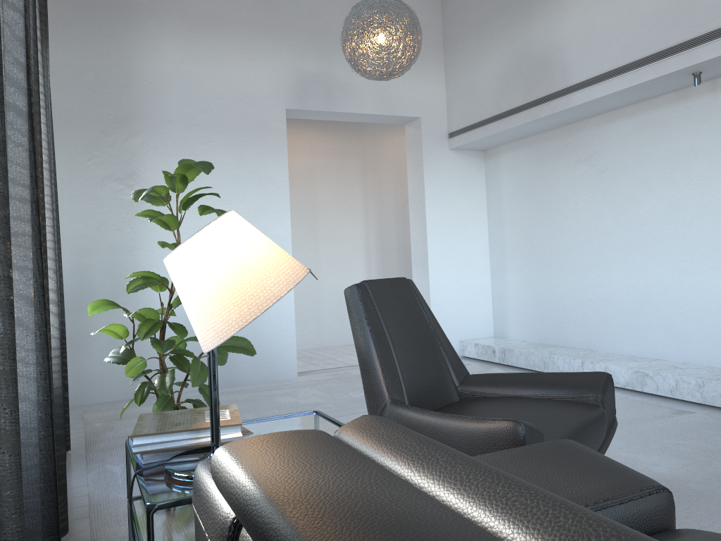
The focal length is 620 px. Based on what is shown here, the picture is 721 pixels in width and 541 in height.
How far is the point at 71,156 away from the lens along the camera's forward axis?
438cm

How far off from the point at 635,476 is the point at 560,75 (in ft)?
11.8

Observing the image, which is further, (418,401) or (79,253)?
(79,253)

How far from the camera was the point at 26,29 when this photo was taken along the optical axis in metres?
1.07

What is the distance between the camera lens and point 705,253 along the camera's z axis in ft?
12.6

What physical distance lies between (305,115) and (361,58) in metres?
1.66

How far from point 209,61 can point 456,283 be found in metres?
2.82

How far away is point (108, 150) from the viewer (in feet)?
14.7

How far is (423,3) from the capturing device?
5656 millimetres

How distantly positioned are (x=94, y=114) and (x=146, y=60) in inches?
22.2

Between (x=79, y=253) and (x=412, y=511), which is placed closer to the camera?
(x=412, y=511)

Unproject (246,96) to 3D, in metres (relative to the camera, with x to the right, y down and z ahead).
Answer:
(-0.90, -1.18, 4.93)

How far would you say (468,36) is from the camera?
17.6ft

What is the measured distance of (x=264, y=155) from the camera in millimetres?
4968

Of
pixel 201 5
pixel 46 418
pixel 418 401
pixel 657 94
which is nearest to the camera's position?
pixel 46 418

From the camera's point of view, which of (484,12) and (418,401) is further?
(484,12)

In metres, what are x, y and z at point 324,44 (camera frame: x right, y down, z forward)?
(-0.30, -1.69, 5.23)

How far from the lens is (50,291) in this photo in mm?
2118

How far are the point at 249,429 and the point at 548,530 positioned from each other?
1.37m

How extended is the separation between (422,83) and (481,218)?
53.0 inches

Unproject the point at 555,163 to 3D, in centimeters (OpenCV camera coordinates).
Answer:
(156, -65, 499)

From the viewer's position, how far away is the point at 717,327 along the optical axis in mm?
3774

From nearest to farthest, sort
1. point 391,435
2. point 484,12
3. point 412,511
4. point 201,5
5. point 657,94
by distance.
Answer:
point 412,511 < point 391,435 < point 657,94 < point 201,5 < point 484,12
